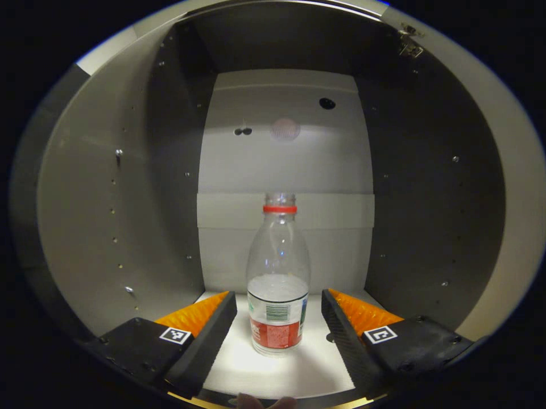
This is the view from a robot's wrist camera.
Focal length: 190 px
- From the spot at [259, 183], how far is the spot at [154, 275] (inches)? Round it. Leave out the unit.
= 10
- camera distance: the spot at [268, 333] less than the spot at [355, 225]? True or false?
= True.
- which one closer to camera, the spot at [259, 183] or the spot at [154, 275]?
= spot at [154, 275]
- Distance from the spot at [219, 173] to the spot at [355, 225] (inches)? Round it. Leave out the unit.
= 12
